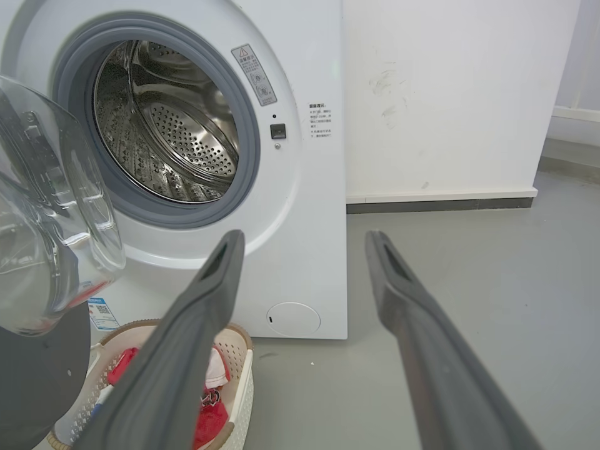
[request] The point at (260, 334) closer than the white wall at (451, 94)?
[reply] yes
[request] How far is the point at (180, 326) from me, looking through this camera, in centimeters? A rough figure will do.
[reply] 7cm
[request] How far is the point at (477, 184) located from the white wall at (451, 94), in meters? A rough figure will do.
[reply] 0.33m
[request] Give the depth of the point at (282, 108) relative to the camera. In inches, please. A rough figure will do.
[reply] 17in
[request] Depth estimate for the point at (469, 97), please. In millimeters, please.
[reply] 936mm
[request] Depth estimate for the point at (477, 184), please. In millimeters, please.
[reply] 1064mm
